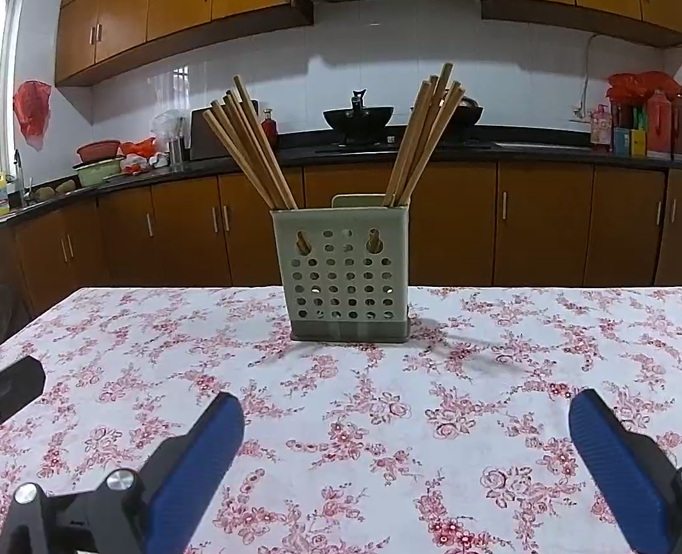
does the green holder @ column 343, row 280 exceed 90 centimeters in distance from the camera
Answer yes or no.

No.

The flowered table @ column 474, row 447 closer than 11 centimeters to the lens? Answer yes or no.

No.

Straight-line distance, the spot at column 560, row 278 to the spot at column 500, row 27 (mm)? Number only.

1318

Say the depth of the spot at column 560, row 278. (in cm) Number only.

146

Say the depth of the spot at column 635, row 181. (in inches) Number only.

49

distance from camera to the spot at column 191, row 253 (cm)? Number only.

170

